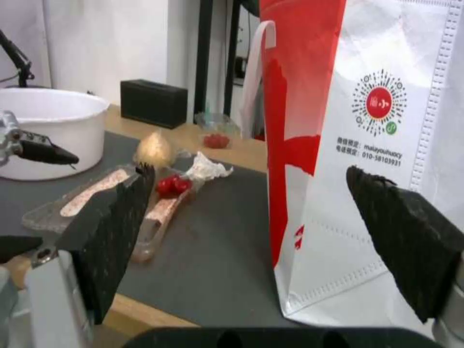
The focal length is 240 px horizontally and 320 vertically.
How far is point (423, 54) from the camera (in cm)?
21.1
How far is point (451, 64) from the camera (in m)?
0.207
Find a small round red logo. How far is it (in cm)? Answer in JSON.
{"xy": [380, 102], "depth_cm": 21.9}
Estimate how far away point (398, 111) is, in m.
0.217
